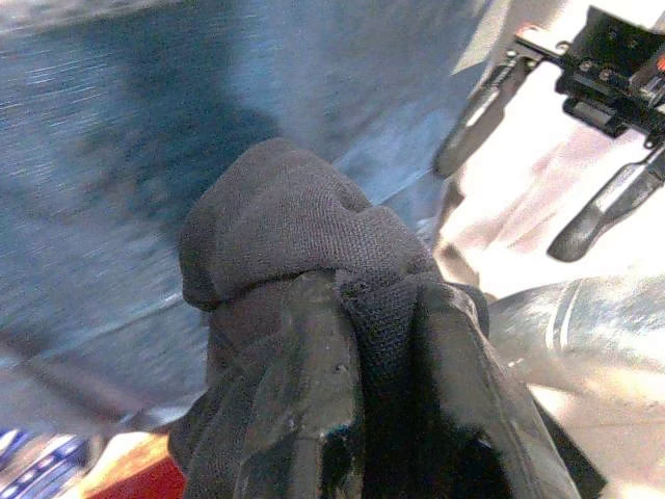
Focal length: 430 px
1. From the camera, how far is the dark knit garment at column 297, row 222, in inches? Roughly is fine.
4
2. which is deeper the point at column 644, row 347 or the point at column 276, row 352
point at column 644, row 347
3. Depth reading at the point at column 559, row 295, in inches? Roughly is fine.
14
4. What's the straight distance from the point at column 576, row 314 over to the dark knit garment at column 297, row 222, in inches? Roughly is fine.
12
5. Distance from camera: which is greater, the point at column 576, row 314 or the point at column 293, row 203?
point at column 576, row 314
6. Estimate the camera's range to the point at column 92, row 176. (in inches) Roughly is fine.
8
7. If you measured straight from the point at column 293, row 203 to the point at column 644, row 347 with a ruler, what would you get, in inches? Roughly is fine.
12
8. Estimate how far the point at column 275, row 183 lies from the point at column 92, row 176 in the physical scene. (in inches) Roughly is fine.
5
